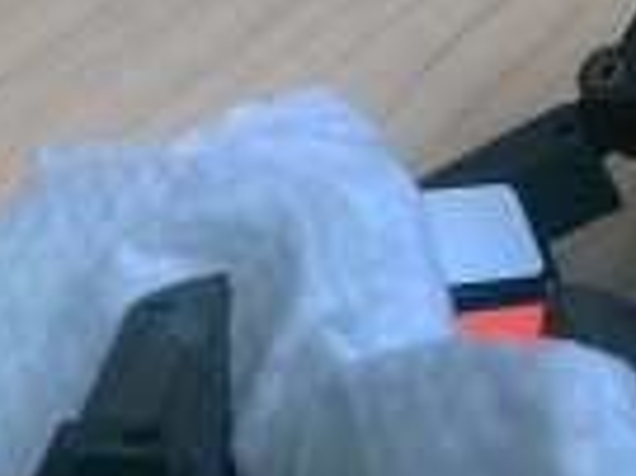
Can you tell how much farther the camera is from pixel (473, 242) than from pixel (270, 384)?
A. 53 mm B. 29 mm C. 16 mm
B
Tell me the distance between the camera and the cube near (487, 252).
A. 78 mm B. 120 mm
B
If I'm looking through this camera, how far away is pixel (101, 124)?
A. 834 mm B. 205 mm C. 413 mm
B
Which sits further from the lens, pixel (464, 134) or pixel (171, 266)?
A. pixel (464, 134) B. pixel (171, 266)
A
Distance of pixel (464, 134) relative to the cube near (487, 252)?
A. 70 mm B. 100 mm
B
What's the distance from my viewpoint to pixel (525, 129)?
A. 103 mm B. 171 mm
B
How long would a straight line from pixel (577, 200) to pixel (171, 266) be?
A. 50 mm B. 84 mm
B
